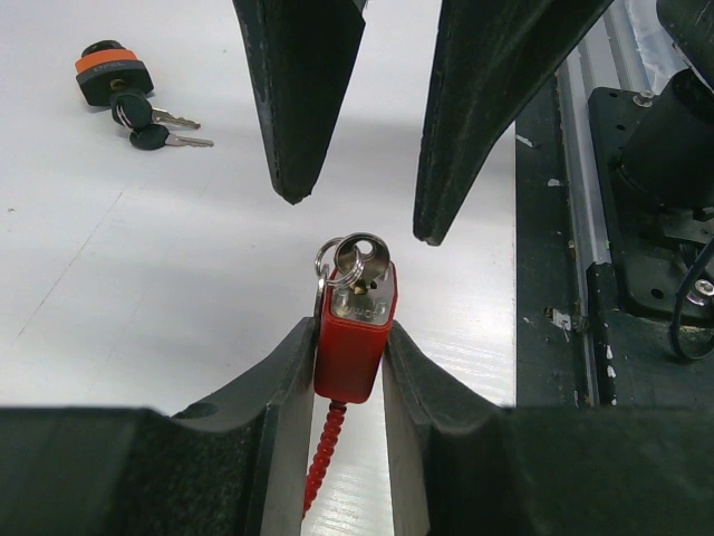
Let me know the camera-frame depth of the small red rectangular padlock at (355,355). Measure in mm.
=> 113 millimeters
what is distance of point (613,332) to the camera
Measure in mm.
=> 217 millimeters
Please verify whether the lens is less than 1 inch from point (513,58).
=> no
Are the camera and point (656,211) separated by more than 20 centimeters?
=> yes
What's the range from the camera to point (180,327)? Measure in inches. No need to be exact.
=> 8 inches
